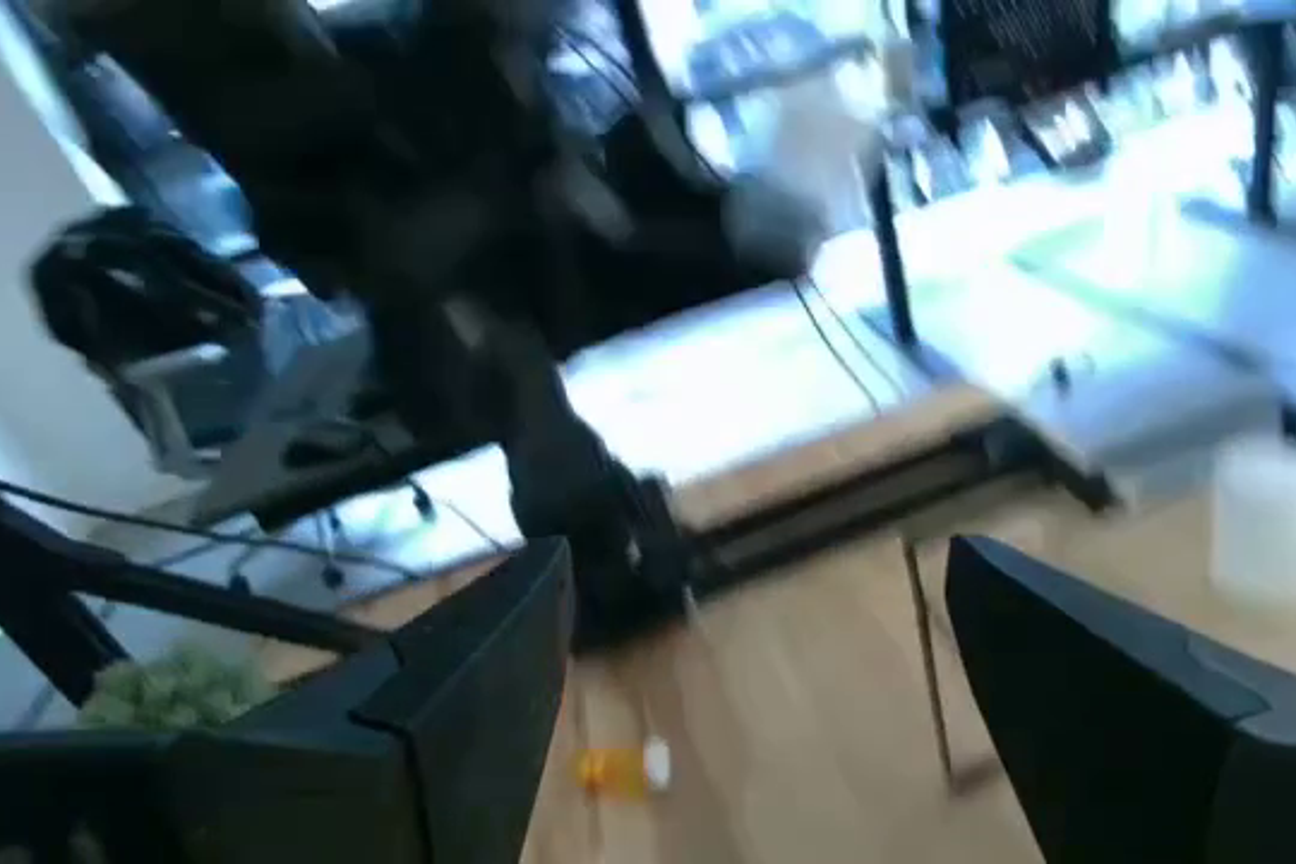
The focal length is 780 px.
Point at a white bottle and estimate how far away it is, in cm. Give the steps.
Position in the image: (1266, 466)
Opposite edges: (1261, 612), (1267, 435)
Size in pixels = √((1267 − 1261)² + (612 − 435)²) = 177 px
True size ≈ 7.3 cm
Distance from the camera = focal length × true size ÷ size in pixels = 780 × 7.3 ÷ 177 = 32.2 cm
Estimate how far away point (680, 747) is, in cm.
51.4
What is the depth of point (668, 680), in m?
0.568
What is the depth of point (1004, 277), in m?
2.992
